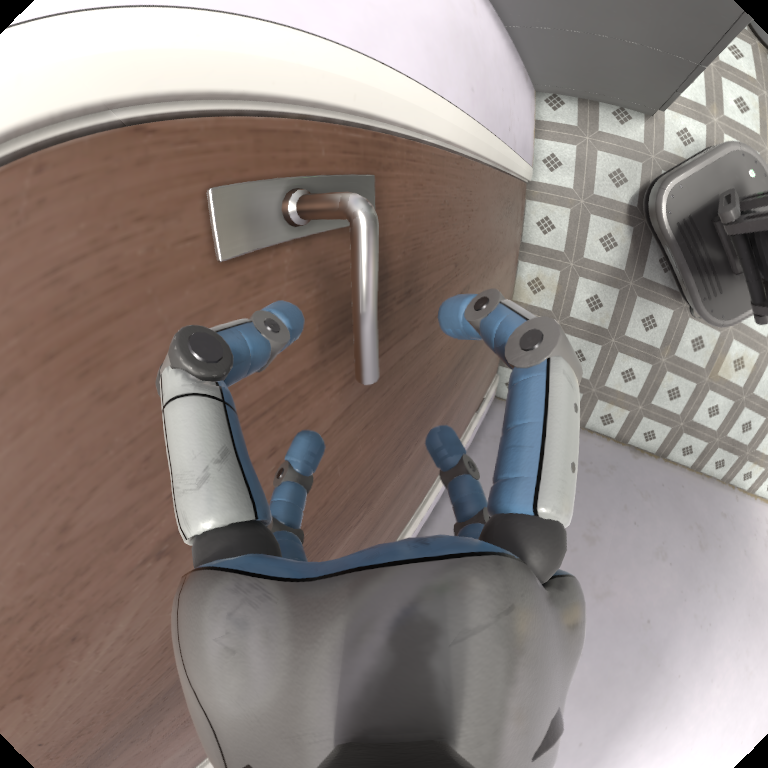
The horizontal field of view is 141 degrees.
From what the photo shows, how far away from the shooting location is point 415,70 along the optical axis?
0.596 ft

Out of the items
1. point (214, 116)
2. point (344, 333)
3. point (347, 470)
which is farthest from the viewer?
point (347, 470)

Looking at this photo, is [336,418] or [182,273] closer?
[182,273]

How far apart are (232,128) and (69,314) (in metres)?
0.122

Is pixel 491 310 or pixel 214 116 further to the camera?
pixel 214 116

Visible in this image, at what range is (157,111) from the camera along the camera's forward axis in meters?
0.075

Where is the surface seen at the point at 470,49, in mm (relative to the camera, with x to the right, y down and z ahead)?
(117, -451, 235)

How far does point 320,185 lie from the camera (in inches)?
6.99

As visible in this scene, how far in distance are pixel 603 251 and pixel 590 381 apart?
0.511 metres

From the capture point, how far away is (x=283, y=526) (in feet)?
0.357

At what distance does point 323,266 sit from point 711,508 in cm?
162.9

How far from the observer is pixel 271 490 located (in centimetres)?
24.5

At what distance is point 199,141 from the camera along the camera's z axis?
10.3cm

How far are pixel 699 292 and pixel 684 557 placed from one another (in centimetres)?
88.4

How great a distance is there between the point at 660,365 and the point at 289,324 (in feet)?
4.284

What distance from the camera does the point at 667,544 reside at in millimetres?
669

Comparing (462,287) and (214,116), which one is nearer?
(214,116)

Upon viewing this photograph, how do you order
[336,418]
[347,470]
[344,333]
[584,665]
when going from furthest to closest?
[584,665] > [347,470] > [336,418] > [344,333]

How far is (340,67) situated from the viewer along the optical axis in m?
0.127

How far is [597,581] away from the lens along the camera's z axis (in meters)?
0.643

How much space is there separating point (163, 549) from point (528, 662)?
0.228 meters

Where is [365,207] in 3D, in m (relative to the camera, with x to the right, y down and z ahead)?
(-0.010, -0.091, 0.144)

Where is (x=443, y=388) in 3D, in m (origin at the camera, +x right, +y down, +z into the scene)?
(0.116, 0.009, 0.603)
